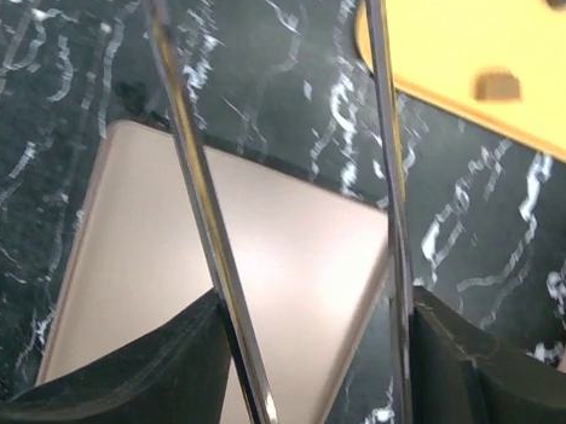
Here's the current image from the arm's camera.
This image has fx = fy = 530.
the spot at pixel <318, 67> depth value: 33.5cm
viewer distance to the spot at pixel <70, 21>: 33.3cm
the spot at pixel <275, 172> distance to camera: 35.1cm
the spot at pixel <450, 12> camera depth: 32.3cm
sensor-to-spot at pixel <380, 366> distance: 38.2cm
